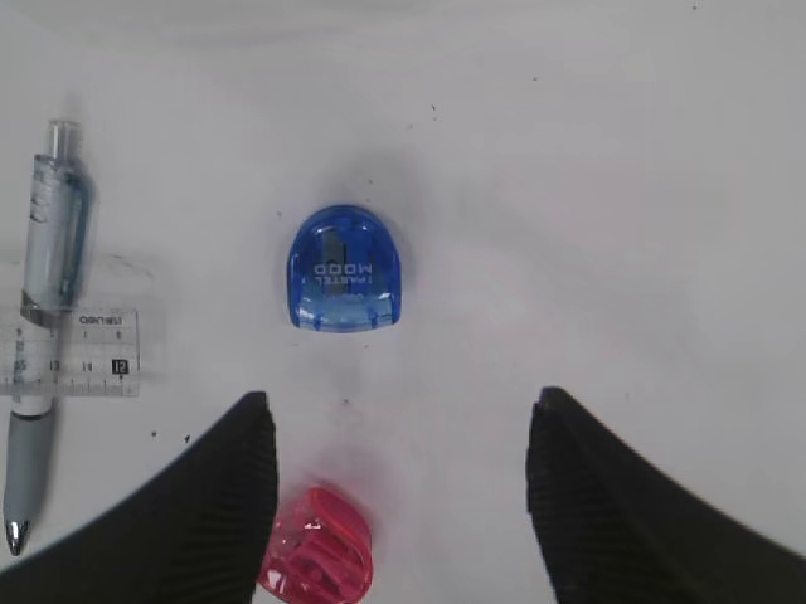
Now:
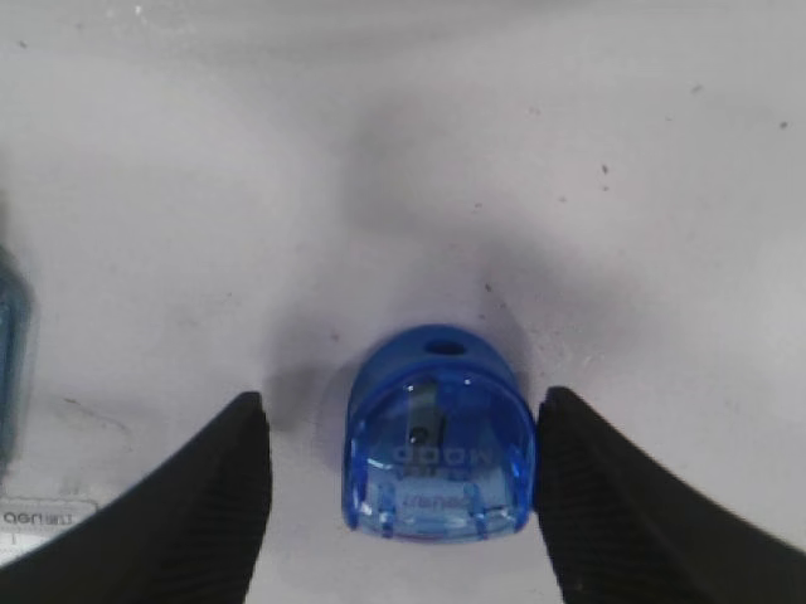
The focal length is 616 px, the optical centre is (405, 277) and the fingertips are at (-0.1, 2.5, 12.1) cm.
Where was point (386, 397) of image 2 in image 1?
[308, 236]
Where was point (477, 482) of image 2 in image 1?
[368, 290]
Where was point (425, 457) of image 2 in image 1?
[332, 270]
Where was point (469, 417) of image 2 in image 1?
[358, 245]
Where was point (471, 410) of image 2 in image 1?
[360, 241]
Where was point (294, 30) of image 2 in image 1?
out of view
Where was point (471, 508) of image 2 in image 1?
[367, 312]
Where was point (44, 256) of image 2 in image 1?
[103, 162]
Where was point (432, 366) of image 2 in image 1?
[334, 216]
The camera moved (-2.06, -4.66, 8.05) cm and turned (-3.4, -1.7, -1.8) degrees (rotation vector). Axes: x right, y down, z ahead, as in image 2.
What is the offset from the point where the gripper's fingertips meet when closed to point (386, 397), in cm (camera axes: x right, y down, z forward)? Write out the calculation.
Same point in image 1: (308, 236)
Lens distortion: small
Corrected for the turn = (308, 236) rotated by (3.4, 1.7, 1.8) degrees = (328, 197)
Parallax in y = 197 - 397 = -200 px
Pixels from centre = 197 - 277 = -80 px
Depth = (focal length * move down - pixels from centre * move ahead) / parallax = (616 * (-4.66) - (-80) * 8.05) / (-200) = (-2870.56 - (-644)) / (-200) = -2226.56 / (-200) = 11.1 cm
Right of the camera = (x - centre x) * depth / focal length = (386 - 405) * 11.1 / 616 = -0.3 cm
Down from the camera = (y - centre y) * depth / focal length = (397 - 277) * 11.1 / 616 = 2.2 cm
Offset = (right, down, depth) - fingertips = (-0.3, 2.2, 11.1) - (-0.1, 2.5, 12.1) = (-0.2, -0.3, -1.0) cm
Between the fingers? yes
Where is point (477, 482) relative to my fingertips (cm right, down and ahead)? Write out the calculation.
Same point in image 1: (368, 290)
Lens distortion: small
Corrected for the turn = (368, 290) rotated by (3.4, 1.7, 1.8) degrees = (386, 253)
Parallax in y = 253 - 482 = -229 px
Pixels from centre = 253 - 277 = -24 px
Depth = (focal length * move down - pixels from centre * move ahead) / parallax = (616 * (-4.66) - (-24) * 8.05) / (-229) = (-2870.56 - (-193.2)) / (-229) = -2677.36 / (-229) = 11.7 cm
Right of the camera = (x - centre x) * depth / focal length = (477 - 405) * 11.7 / 616 = 1.4 cm
Down from the camera = (y - centre y) * depth / focal length = (482 - 277) * 11.7 / 616 = 3.9 cm
Offset = (right, down, depth) - fingertips = (1.4, 3.9, 11.7) - (-0.1, 2.5, 12.1) = (1.5, 1.4, -0.4) cm
Between the fingers? maybe
